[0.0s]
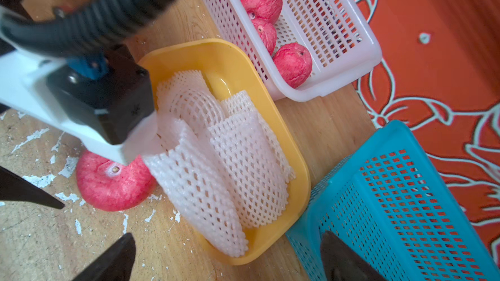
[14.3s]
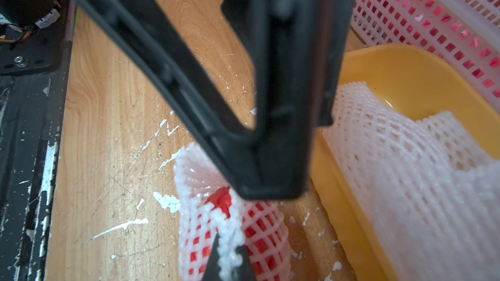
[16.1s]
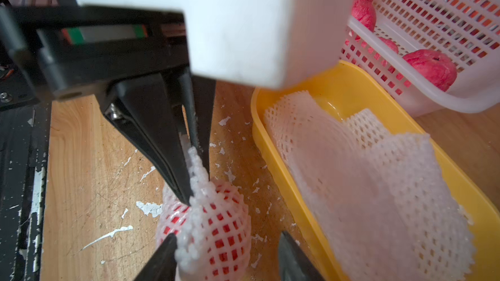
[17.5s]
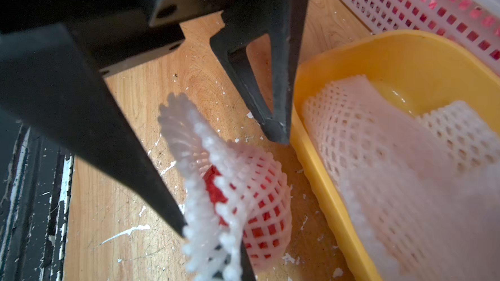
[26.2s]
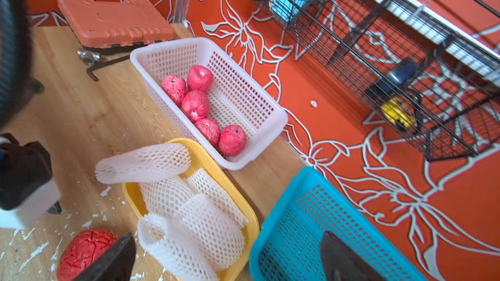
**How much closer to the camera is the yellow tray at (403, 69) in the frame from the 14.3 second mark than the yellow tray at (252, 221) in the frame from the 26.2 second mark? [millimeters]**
163

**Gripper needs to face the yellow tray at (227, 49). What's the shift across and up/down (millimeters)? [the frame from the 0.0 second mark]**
4 left, 69 up

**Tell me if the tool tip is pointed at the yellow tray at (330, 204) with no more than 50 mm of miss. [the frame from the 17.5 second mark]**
no

